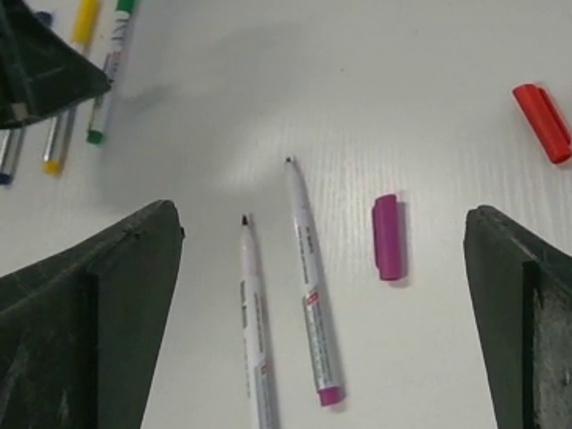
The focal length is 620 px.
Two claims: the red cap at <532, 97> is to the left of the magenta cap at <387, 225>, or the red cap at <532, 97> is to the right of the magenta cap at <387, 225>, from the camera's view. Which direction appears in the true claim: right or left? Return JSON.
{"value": "right"}

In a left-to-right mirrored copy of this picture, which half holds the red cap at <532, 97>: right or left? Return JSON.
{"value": "left"}

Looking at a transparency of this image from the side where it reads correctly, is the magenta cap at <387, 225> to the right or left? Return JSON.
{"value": "right"}

